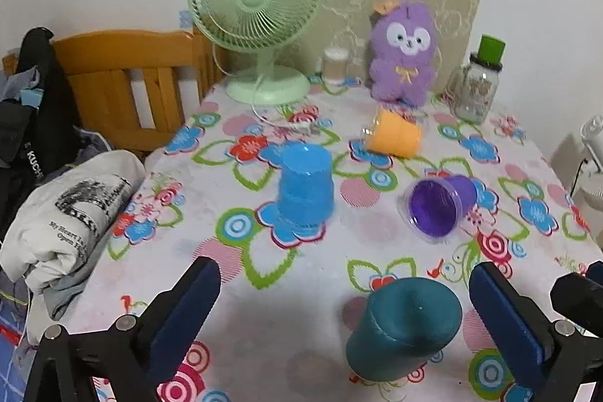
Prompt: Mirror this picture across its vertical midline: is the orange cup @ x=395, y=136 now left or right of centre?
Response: Left.

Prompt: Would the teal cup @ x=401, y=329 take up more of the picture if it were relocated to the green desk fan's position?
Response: No.

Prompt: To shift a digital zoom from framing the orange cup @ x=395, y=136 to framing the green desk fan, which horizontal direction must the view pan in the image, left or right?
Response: Left.

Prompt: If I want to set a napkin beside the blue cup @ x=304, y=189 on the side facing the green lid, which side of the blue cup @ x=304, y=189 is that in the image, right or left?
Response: Right.

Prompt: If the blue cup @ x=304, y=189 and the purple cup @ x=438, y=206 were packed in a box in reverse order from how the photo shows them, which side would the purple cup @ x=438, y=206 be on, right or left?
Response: Left.

